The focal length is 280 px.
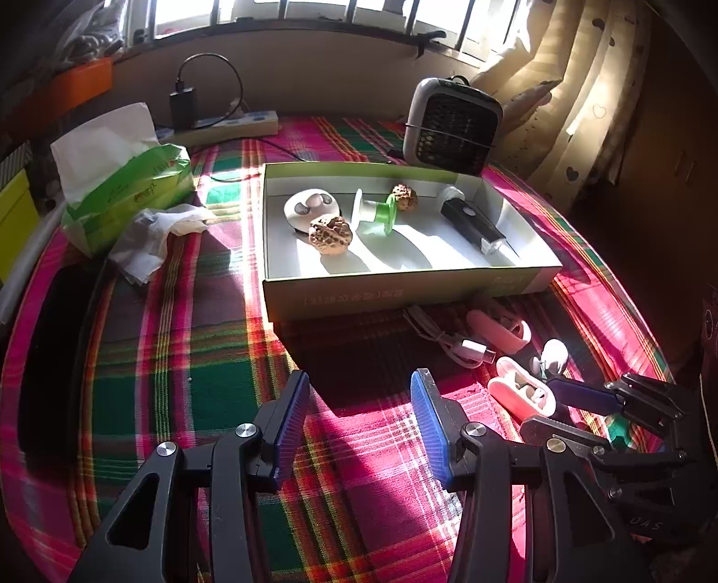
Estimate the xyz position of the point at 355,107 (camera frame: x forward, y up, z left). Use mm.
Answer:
(516, 405, 8)

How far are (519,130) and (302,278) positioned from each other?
0.833m

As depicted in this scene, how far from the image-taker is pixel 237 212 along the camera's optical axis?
0.221 meters

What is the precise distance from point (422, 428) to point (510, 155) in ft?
2.747

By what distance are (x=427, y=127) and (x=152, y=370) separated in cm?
35.5

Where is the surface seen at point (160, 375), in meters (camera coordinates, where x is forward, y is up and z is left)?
(0.123, -0.046, 0.112)

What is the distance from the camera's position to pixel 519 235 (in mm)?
244

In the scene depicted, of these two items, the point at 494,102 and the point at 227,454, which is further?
the point at 494,102

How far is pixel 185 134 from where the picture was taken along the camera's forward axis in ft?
1.001

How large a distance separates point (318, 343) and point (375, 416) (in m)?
0.052

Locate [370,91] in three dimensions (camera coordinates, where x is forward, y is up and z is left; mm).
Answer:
(496, 438, -24)

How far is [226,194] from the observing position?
0.783 ft

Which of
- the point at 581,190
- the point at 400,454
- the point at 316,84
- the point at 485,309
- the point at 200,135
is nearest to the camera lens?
the point at 400,454

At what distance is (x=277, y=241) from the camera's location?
0.200 meters

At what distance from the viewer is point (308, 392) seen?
0.112 meters

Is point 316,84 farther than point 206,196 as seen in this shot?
Yes

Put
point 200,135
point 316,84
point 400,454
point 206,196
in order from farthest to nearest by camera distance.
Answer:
point 316,84 → point 200,135 → point 206,196 → point 400,454

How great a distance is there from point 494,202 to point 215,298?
283mm

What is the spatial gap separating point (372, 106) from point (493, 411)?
2.034 feet

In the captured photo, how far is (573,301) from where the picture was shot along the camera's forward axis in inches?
8.94

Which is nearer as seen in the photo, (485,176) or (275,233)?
(275,233)

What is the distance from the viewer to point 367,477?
0.111 m

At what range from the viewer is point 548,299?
0.219 meters
